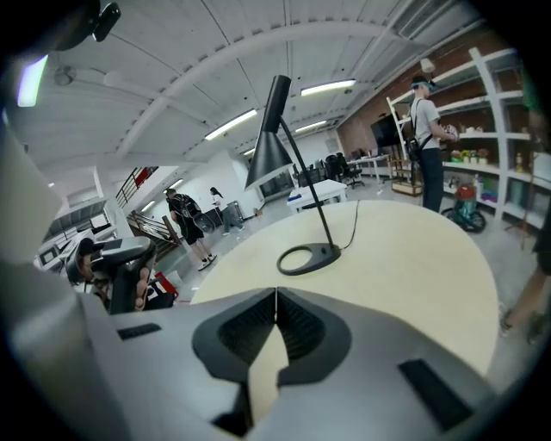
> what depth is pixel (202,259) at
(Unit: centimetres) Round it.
That's 240 cm.
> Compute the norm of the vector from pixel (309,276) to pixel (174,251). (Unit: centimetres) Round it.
They're about 498 cm apart.
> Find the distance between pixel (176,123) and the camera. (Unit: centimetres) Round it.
170 cm.
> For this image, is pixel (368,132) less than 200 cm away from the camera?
no
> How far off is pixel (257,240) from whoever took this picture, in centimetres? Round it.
Close to 69 cm.
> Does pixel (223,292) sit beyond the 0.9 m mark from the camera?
no
